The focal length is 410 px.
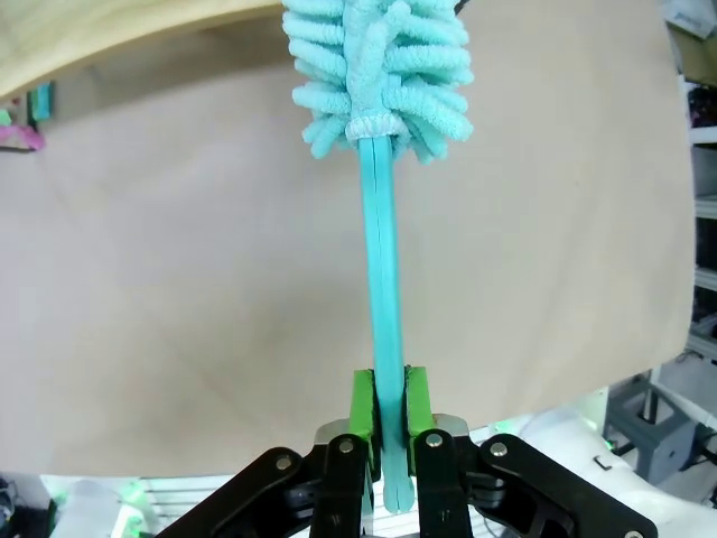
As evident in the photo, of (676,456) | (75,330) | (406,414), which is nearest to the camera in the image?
(406,414)

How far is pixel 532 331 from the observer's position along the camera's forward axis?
0.427m

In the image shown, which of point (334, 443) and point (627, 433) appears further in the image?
point (627, 433)

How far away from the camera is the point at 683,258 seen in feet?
1.468

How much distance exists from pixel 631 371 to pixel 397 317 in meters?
0.512

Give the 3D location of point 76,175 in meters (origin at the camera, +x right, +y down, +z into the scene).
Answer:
(-0.289, -0.101, 0.328)

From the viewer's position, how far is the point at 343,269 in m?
0.384

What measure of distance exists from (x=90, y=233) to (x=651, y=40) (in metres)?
0.713

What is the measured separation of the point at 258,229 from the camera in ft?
1.201

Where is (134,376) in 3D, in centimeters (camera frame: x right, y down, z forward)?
(-24.4, 10.6, 37.7)

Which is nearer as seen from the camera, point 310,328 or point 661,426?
point 310,328

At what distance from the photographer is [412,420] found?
115 millimetres

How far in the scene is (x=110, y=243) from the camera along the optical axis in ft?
1.140

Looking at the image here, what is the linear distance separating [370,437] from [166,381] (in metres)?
0.347

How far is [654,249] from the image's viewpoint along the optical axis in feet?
1.425

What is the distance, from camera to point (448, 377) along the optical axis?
0.423 m

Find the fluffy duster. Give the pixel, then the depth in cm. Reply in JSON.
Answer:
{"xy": [374, 66], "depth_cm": 10.5}

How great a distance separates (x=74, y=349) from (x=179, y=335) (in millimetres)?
136
